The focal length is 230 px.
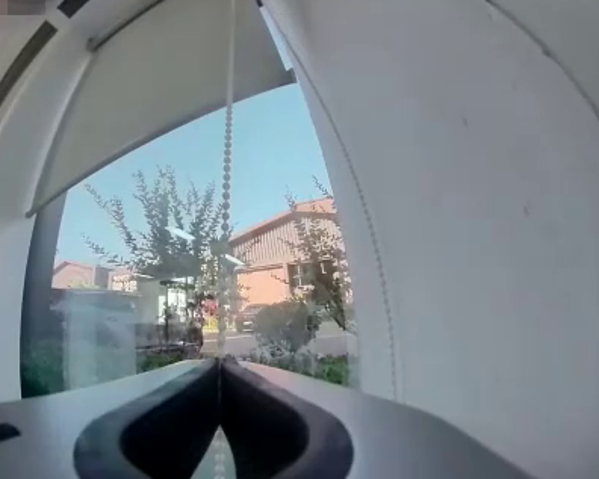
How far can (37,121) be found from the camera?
1.224ft

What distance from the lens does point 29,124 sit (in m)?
0.347

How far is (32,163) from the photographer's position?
365mm

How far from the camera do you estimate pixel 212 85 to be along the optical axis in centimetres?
32.0

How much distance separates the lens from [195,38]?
0.377 metres

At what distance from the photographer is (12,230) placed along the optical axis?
0.982 ft

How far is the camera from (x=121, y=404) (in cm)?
4.9

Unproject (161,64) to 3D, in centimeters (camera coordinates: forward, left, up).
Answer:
(37.5, 27.9, 40.7)

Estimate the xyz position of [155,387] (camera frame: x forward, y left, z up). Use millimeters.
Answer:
(64, 50, -57)

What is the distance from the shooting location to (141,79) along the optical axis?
374 mm

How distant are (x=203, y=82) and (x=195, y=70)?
54 millimetres

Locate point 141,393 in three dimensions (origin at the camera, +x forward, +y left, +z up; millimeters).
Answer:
(58, 52, -56)

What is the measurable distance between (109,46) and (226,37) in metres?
0.667

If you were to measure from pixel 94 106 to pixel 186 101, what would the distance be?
37.1 cm

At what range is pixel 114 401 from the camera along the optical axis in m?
0.049
